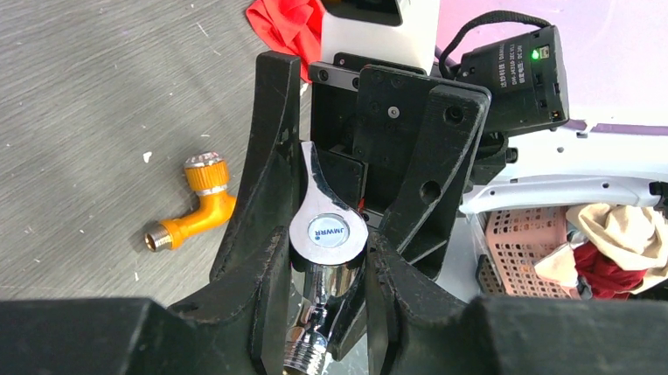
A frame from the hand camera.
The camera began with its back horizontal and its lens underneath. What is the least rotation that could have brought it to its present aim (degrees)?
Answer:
49
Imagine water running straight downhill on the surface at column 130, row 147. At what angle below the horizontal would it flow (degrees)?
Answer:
0
